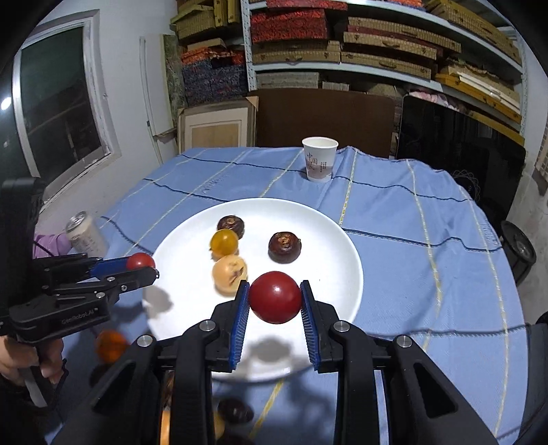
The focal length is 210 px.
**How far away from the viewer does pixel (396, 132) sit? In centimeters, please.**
Roughly 97.0 cm

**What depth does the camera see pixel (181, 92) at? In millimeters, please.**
Roughly 1268 mm

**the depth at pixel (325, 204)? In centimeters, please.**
Roughly 37.3 cm

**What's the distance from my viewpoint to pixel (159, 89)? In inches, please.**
Roughly 42.5 in

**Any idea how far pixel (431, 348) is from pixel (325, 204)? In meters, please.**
Roughly 0.291 m

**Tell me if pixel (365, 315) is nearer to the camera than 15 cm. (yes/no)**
No

